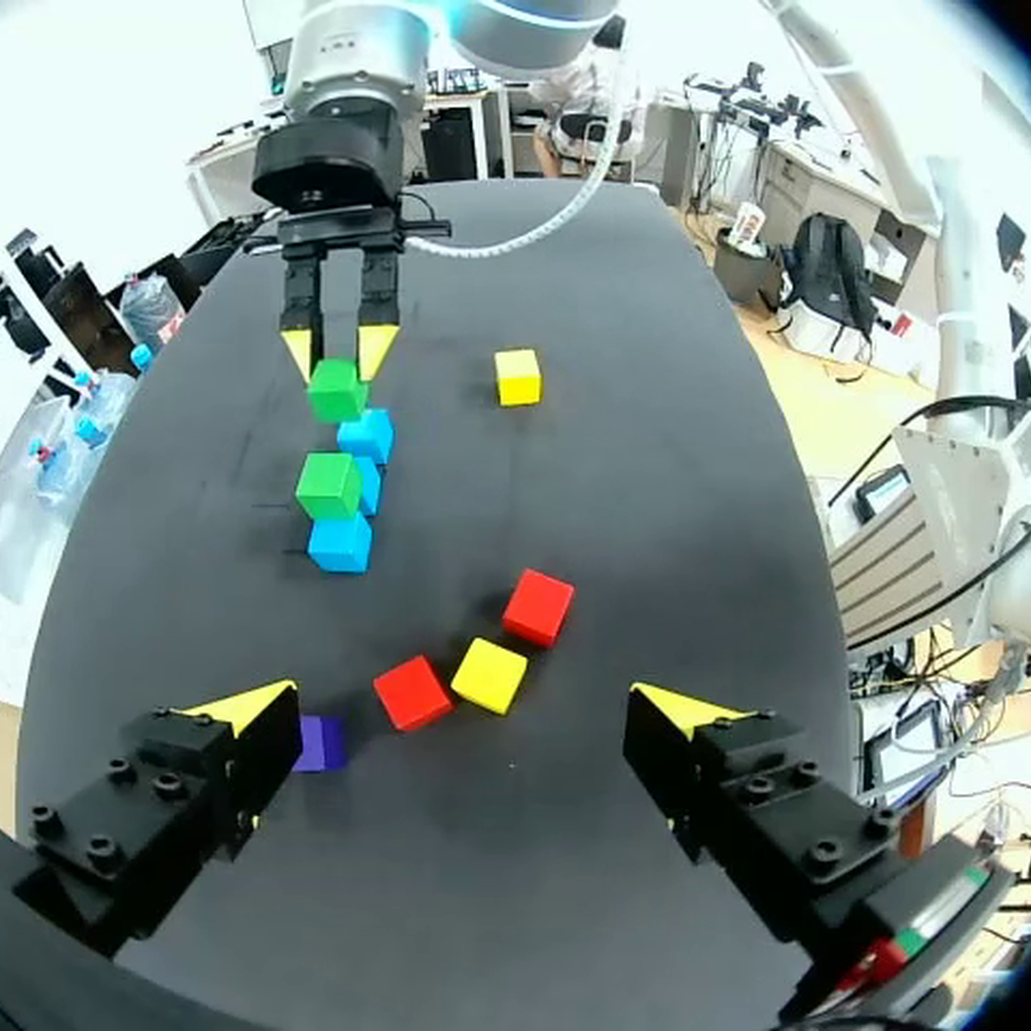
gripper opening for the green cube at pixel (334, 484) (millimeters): 39
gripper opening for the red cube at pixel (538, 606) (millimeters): 30
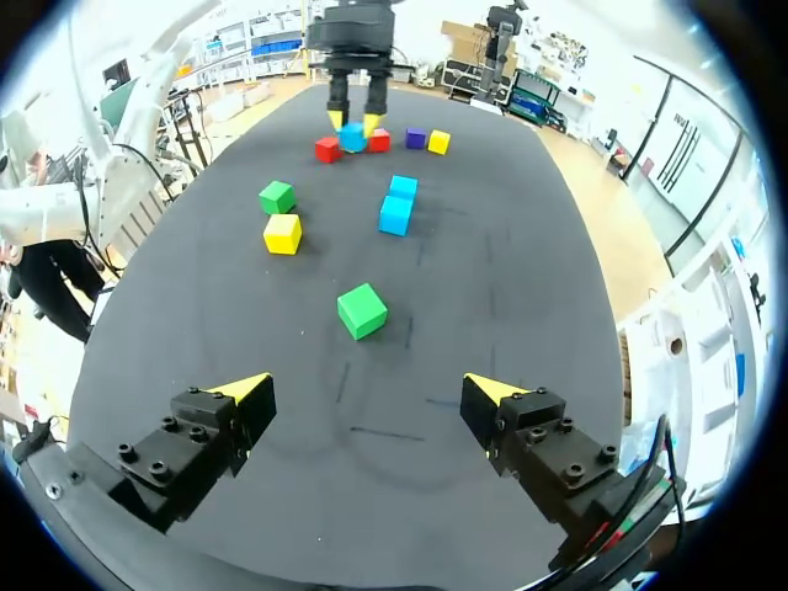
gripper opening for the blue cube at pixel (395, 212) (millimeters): 31
